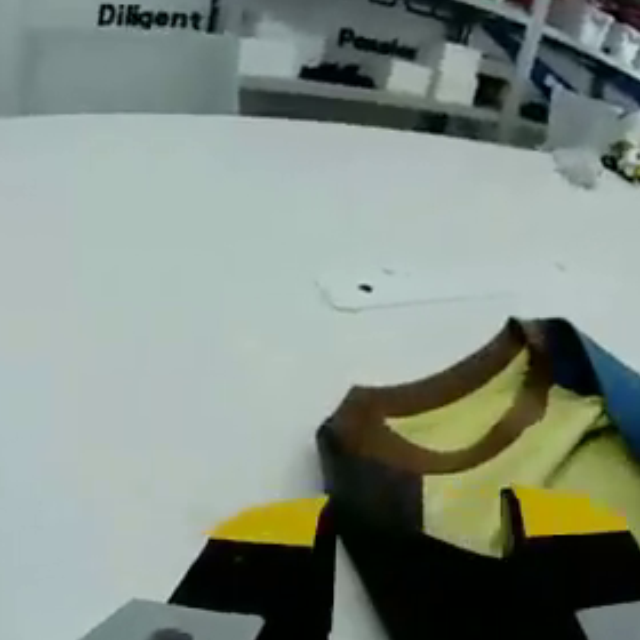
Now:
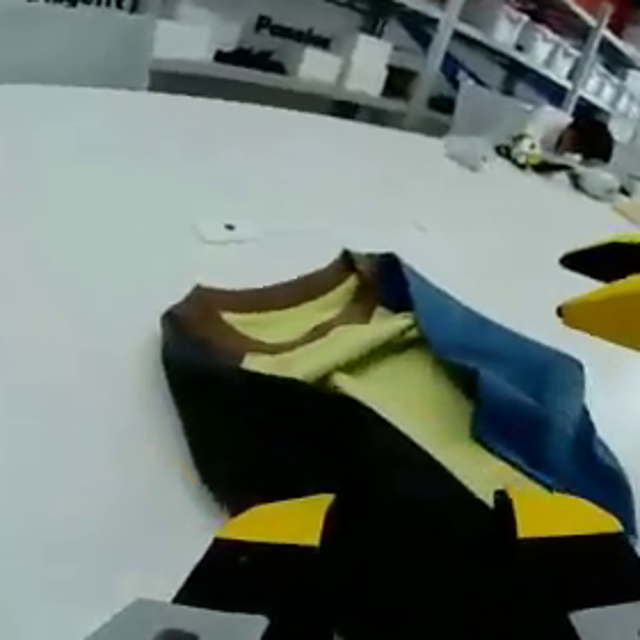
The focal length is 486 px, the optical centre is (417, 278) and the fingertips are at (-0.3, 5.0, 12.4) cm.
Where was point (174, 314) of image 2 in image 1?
[330, 430]
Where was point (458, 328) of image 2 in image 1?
out of view
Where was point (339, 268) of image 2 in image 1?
[506, 341]
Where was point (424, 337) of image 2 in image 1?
[614, 425]
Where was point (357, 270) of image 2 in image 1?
[528, 343]
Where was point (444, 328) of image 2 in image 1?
[633, 412]
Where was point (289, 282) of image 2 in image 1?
[454, 366]
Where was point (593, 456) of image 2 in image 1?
out of view
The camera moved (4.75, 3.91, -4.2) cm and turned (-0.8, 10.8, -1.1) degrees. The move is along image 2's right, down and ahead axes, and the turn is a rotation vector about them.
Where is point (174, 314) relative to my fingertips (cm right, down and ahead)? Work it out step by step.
Match in image 1: (330, 430)
Lens distortion: large, but it has little effect on this depth
With the camera's turn undone = (330, 430) rotated by (0.8, -10.8, 1.1) degrees = (228, 428)
Parallax in y = 428 - 314 = 114 px
Pixels from centre = 428 - 278 = 150 px
Depth = (focal length × move down - pixels from centre × move ahead) / parallax = (486 × 3.91 - 150 × (-4.2)) / 114 = (1900.26 - (-630)) / 114 = 2530.26 / 114 = 22.2 cm
Right of the camera ≈ -12.2 cm
Down from the camera ≈ 1.8 cm
Offset = (right, down, depth) - fingertips = (-12.2, 1.8, 22.2) - (-0.3, 5.0, 12.4) = (-11.9, -3.2, 9.8) cm
Between the fingers? no
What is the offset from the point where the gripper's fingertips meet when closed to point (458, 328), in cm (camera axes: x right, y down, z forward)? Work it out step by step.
Match in image 1: out of view, so can't triangulate
Depth ≈ 30.8 cm
Right of the camera = (x - centre x) × depth / focal length = (458 - 417) × 30.8 / 486 = 2.6 cm
Down from the camera = (y - centre y) × depth / focal length = (328 - 278) × 30.8 / 486 = 3.2 cm
Offset = (right, down, depth) - fingertips = (2.6, 3.2, 30.8) - (-0.3, 5.0, 12.4) = (2.9, -1.8, 18.4) cm
Between the fingers? no
